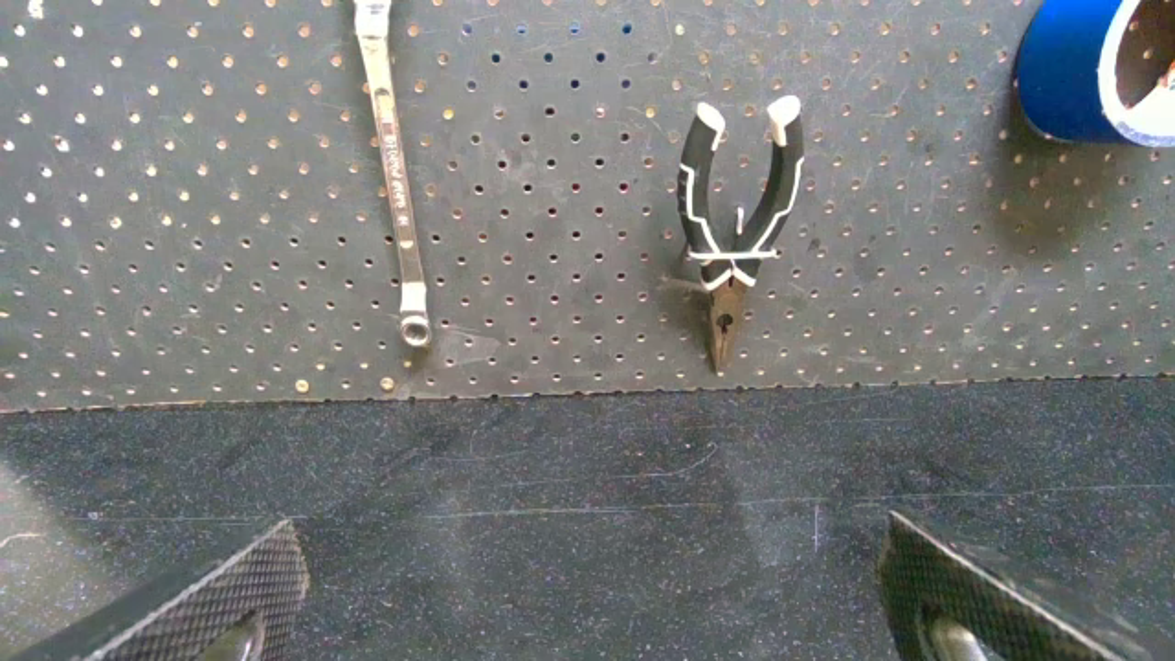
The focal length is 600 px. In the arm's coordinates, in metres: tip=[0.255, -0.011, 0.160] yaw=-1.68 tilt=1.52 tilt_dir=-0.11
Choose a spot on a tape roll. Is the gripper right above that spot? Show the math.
Tape roll: at (1095, 65)
Spot straight below the gripper: below the picture
Gap right in the picture: about 0.214 m
Gap up in the picture: about 0.235 m
Picture right, in the arm's axes = (cos(yaw), sin(yaw)) = (cos(-1.68), sin(-1.68)) = (-0.109, -0.994)
Picture up, in the arm's axes = (-sin(yaw), cos(yaw)) = (0.994, -0.109)
Move = gap right * picture right + gap up * picture up = 0.214 * (-0.109, -0.994) + 0.235 * (0.994, -0.109) = (0.210, -0.238) m
Target = tip + move = (0.255, -0.011) + (0.210, -0.238) = (0.465, -0.249) m
Length of the move = sqrt(0.210^2 + (-0.238)^2) = 0.317 m
Lined up (within 0.02 m)? 0.317 >= 0.02, so no
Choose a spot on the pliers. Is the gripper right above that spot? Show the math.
Pliers: at (727, 265)
Spot straight below the gripper: below the picture
Gap right in the picture: about 0.066 m
Gap up in the picture: about 0.228 m
Picture right, in the arm's axes = (cos(yaw), sin(yaw)) = (cos(-1.68), sin(-1.68)) = (-0.109, -0.994)
Picture up, in the arm's axes = (-sin(yaw), cos(yaw)) = (0.994, -0.109)
Move = gap right * picture right + gap up * picture up = 0.066 * (-0.109, -0.994) + 0.228 * (0.994, -0.109) = (0.219, -0.090) m
Target = tip + move = (0.255, -0.011) + (0.219, -0.090) = (0.474, -0.101) m
Length of the move = sqrt(0.219^2 + (-0.090)^2) = 0.237 m
Lined up (within 0.02 m)? 0.237 >= 0.02, so no
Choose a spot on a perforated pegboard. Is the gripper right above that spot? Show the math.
Perforated pegboard: at (197, 263)
Spot straight below the gripper: below the picture
Gap right in the picture: about -0.226 m
Gap up in the picture: about 0.226 m
Picture right, in the arm's axes = (cos(yaw), sin(yaw)) = (cos(-1.68), sin(-1.68)) = (-0.109, -0.994)
Picture up, in the arm's axes = (-sin(yaw), cos(yaw)) = (0.994, -0.109)
Move = gap right * picture right + gap up * picture up = -0.226 * (-0.109, -0.994) + 0.226 * (0.994, -0.109) = (0.249, 0.200) m
Target = tip + move = (0.255, -0.011) + (0.249, 0.200) = (0.504, 0.189) m
Length of the move = sqrt(0.249^2 + 0.200^2) = 0.319 m
Lined up (within 0.02 m)? 0.319 >= 0.02, so no
